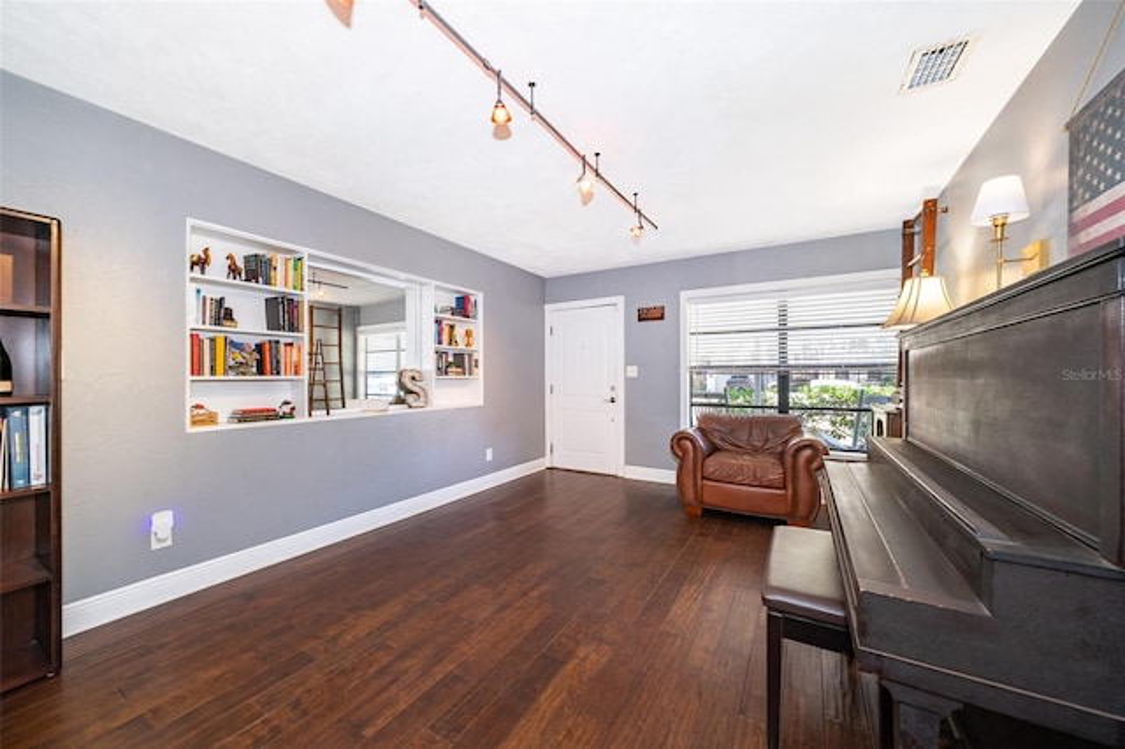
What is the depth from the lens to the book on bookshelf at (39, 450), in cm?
174.3
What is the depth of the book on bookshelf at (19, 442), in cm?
171.2
